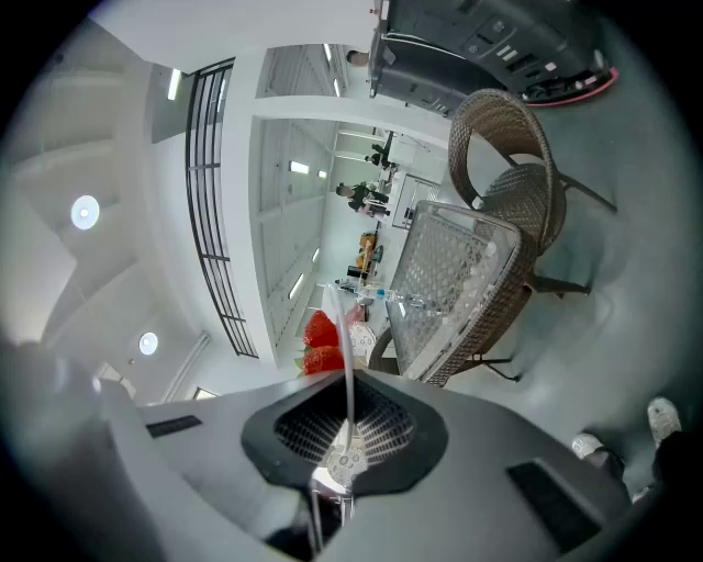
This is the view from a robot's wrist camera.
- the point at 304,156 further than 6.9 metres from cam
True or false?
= false
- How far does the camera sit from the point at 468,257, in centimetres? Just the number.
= 35.6
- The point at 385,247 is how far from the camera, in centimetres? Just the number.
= 485.0
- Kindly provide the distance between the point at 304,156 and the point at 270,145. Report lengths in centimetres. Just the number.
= 173.4
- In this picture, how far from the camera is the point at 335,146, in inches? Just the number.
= 188.5
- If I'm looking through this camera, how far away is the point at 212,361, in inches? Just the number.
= 124.0
